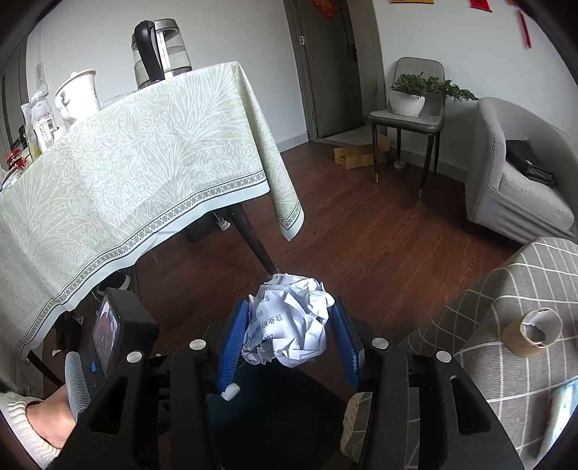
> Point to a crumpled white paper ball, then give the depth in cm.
[300, 318], 10 cm
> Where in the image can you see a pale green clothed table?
[145, 163]
